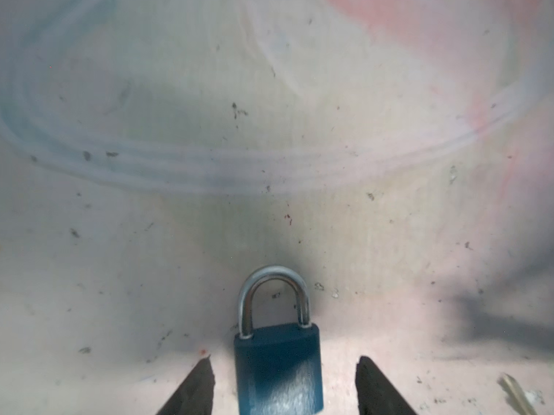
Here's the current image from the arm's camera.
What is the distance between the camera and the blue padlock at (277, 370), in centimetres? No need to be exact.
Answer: 10 cm
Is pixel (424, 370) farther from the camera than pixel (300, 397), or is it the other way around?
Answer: pixel (424, 370)
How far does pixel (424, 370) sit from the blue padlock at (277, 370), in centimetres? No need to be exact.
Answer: 8 cm
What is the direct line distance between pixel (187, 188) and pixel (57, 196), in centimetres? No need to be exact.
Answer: 5 cm
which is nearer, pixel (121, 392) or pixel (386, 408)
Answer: pixel (386, 408)
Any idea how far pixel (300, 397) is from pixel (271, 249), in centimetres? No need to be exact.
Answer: 6 cm
